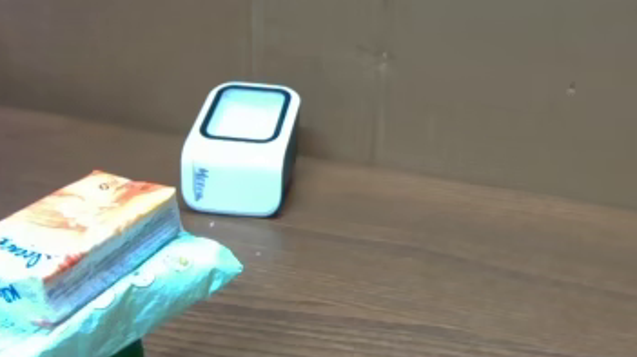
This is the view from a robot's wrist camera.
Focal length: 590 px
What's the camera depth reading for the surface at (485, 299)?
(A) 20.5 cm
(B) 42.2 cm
(B) 42.2 cm
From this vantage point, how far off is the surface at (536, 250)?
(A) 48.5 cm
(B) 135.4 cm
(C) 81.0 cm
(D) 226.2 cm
(A) 48.5 cm
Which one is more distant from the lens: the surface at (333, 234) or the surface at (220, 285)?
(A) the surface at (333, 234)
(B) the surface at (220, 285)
(A) the surface at (333, 234)
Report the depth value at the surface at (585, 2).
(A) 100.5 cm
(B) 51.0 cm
(B) 51.0 cm
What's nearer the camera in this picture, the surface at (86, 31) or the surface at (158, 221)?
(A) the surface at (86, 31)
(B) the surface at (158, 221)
(B) the surface at (158, 221)
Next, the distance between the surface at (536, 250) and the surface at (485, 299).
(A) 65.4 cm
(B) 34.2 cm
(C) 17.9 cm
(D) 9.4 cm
(D) 9.4 cm
